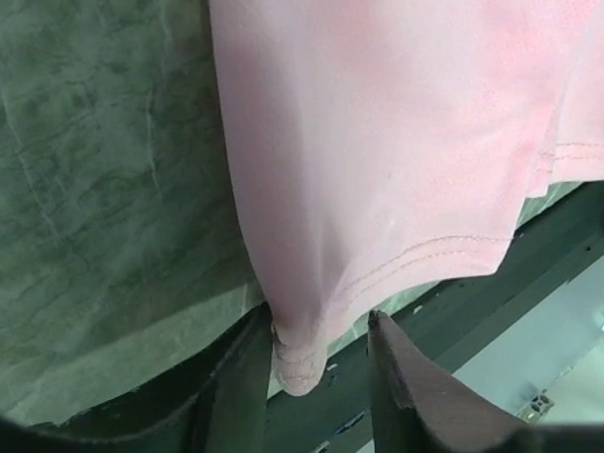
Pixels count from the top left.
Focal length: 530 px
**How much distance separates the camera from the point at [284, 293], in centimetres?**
It's about 14.8 cm away.

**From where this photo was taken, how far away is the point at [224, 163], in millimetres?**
Looks like 129 mm.

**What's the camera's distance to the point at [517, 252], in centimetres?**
The point at [517, 252] sits about 29.5 cm away.

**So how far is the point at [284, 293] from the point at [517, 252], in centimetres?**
I'd say 19.5 cm.

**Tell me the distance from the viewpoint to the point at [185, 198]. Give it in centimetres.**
The camera is 12.8 cm from the point at [185, 198].

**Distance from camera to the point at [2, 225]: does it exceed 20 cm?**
No.

